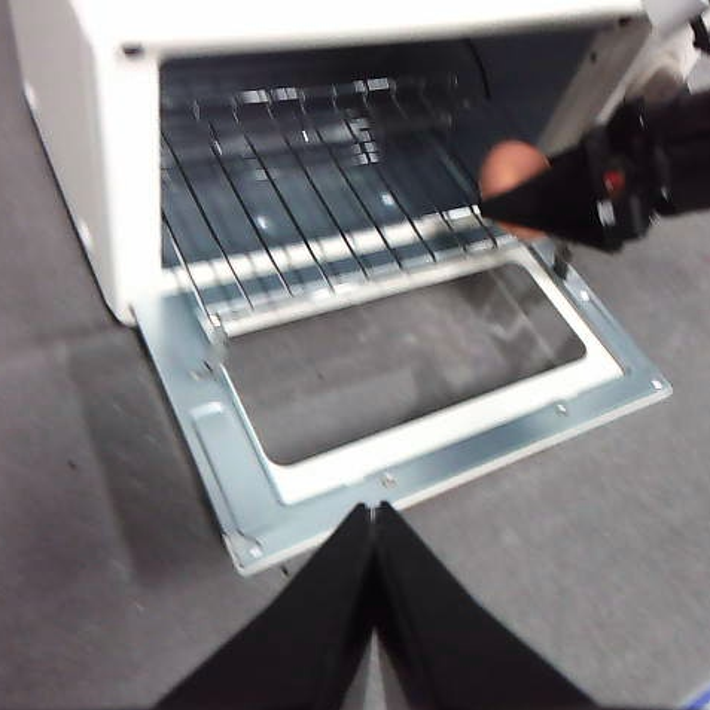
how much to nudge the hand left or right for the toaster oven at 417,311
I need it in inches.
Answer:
1.1 right
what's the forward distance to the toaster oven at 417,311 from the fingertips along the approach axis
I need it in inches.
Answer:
13.8
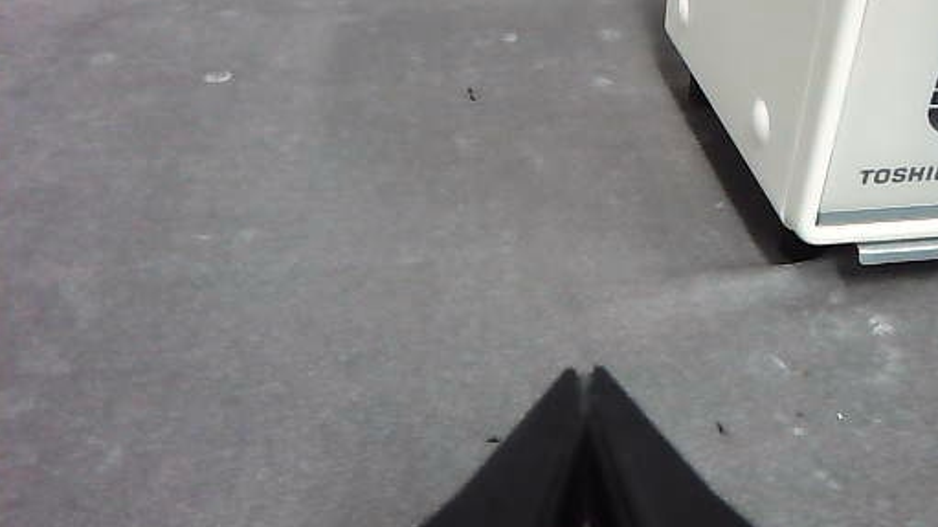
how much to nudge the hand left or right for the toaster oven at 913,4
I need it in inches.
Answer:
4.0 right
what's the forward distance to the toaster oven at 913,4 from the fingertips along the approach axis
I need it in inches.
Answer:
6.4
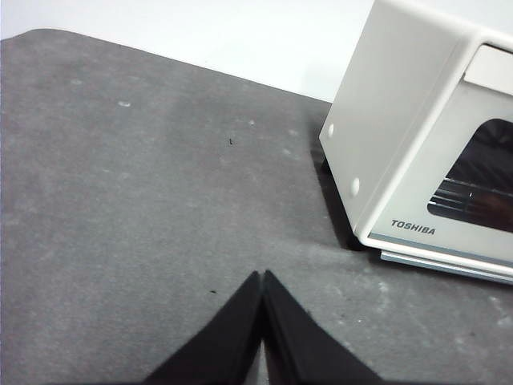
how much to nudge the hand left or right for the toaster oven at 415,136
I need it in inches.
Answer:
4.3 right
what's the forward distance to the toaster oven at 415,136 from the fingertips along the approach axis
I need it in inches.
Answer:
6.1
